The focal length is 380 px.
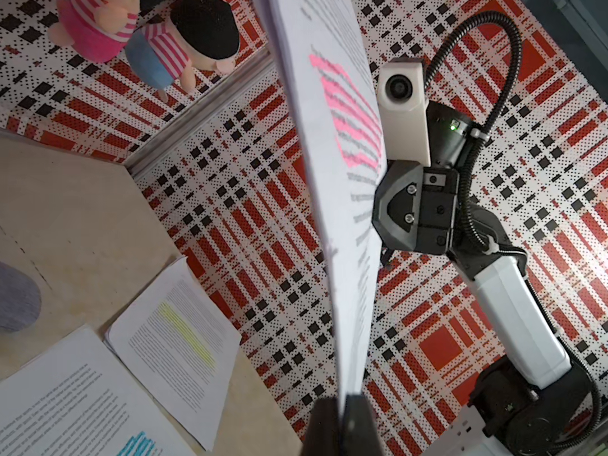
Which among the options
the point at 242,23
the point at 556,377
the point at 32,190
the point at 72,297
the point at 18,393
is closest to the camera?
the point at 18,393

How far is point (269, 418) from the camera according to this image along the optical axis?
2.479 feet

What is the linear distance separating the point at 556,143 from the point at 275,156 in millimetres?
628

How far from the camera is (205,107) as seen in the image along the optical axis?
0.903m

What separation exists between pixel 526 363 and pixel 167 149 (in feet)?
2.728

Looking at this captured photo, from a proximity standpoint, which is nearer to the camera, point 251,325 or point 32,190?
point 32,190

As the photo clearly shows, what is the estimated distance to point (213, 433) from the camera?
0.599m

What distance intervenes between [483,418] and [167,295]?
0.537 m

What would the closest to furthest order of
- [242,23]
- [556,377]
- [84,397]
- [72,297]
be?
[556,377] → [84,397] → [72,297] → [242,23]

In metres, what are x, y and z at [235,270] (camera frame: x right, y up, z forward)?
(-0.155, -0.091, 0.915)

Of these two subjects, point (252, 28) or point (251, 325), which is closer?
point (252, 28)

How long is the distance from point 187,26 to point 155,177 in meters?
0.443

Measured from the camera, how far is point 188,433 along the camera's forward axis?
21.94 inches

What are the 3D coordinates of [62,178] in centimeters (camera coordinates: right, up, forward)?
(-39.7, 7.9, 66.3)

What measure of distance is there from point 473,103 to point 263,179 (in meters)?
0.507

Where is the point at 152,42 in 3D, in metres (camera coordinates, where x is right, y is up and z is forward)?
(-0.226, 0.265, 0.579)

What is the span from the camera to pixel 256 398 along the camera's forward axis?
0.762m

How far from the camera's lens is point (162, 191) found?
3.107 ft

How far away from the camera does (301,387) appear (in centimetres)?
87.8

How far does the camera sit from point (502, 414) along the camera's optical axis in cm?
45.2

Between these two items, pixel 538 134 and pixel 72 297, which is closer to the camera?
pixel 72 297

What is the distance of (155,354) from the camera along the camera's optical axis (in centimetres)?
59.5

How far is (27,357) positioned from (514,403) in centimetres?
54.5
